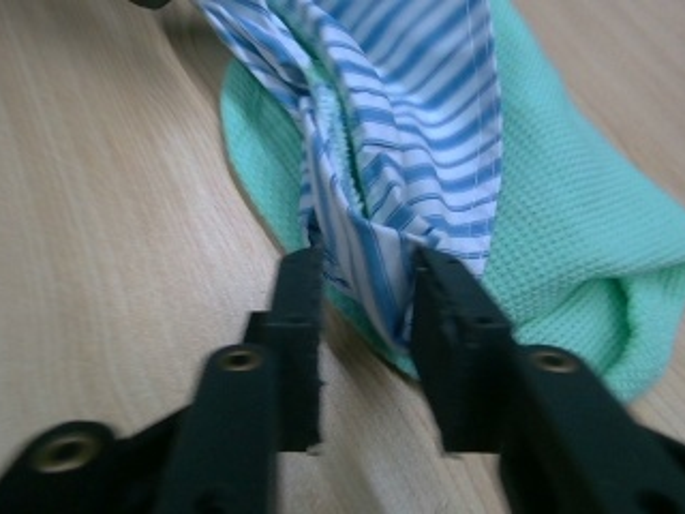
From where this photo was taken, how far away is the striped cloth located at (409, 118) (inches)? ~5.6 in
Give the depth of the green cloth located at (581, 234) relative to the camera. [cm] ~14.6 cm
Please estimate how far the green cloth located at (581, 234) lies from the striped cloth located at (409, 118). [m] ~0.064 m
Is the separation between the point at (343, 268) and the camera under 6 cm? no
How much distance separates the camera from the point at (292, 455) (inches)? ~4.3 in
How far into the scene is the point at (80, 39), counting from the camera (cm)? ~15.4 cm
